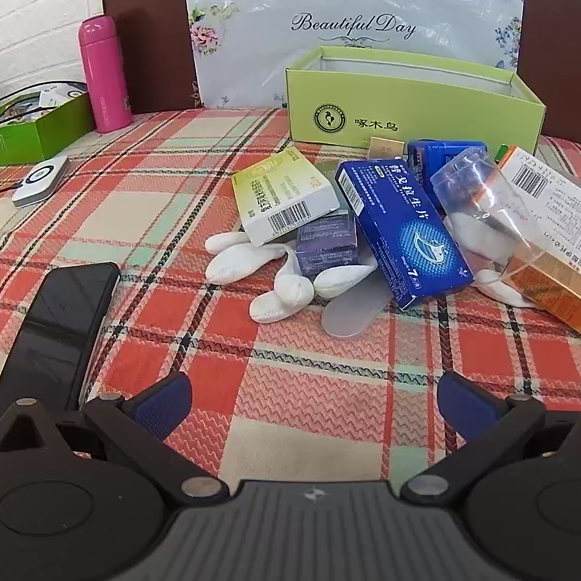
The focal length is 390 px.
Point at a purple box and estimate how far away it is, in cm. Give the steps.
Position in the image: (325, 242)
Opposite edges: (295, 253), (355, 235)
Apparent span = sqrt((355 - 295)^2 + (253 - 235)^2) = 63 px
Real span: about 4.0 cm
Distance = focal length * real span / apparent span = 390 * 4.0 / 63 = 24.8 cm
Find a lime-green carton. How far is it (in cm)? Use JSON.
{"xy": [346, 95], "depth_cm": 36.9}
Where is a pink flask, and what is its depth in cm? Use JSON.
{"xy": [96, 34], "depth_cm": 42.2}
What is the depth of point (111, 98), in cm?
49.7
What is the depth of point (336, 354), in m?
0.22
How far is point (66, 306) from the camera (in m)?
0.24
